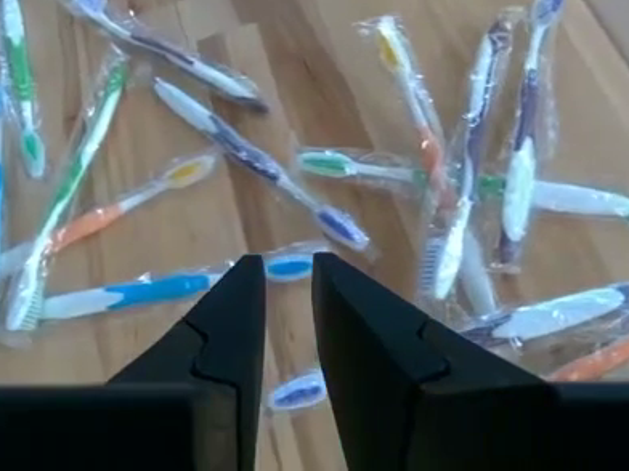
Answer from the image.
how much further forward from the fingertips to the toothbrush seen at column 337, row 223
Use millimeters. 156
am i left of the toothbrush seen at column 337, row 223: Yes
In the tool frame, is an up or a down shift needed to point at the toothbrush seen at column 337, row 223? down
